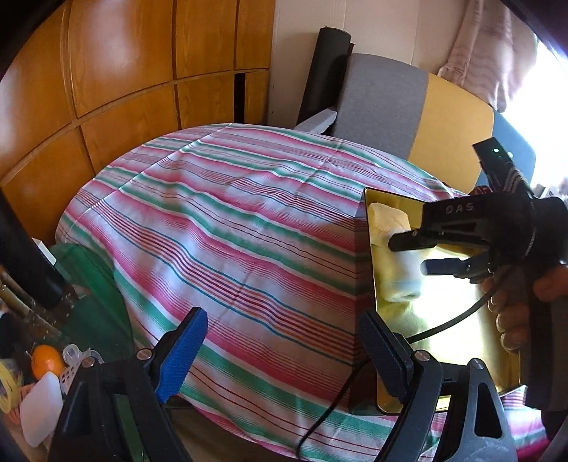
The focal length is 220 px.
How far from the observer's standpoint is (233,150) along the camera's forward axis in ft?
1.463

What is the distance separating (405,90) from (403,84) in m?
0.032

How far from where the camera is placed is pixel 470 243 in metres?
0.125

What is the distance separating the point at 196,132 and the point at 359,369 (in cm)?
65.1

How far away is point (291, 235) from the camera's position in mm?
280

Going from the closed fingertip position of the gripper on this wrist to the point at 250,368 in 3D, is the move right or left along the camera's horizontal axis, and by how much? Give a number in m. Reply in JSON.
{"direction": "left", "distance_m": 0.027}

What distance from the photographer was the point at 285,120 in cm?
122.0

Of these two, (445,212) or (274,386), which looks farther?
(274,386)

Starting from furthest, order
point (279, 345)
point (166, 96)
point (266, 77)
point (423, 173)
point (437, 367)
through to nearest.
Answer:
point (266, 77) > point (166, 96) > point (423, 173) > point (279, 345) > point (437, 367)

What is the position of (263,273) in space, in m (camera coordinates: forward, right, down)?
(0.236, -0.020, 0.028)

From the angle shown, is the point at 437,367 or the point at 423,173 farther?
the point at 423,173

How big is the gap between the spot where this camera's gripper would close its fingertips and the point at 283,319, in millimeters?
80

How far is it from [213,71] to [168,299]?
3.046ft

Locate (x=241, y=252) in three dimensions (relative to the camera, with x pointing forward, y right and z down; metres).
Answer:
(0.255, -0.049, 0.005)

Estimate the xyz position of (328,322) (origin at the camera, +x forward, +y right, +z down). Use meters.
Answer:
(0.204, 0.045, 0.073)

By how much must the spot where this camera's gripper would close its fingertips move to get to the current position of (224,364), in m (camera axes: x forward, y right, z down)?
(0.037, -0.050, 0.067)

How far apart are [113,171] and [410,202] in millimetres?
622

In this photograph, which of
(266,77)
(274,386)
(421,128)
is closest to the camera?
(274,386)

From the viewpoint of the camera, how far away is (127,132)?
0.477m

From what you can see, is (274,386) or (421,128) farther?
(421,128)

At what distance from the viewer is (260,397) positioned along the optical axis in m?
0.152

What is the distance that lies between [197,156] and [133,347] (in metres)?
0.395

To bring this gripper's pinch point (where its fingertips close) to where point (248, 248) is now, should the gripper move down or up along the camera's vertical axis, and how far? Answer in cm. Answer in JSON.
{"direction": "up", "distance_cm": 3.4}

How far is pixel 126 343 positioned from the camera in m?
0.168

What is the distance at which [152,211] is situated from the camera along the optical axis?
0.961 ft

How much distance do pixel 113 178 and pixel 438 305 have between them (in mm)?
638

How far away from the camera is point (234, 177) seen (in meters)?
0.366
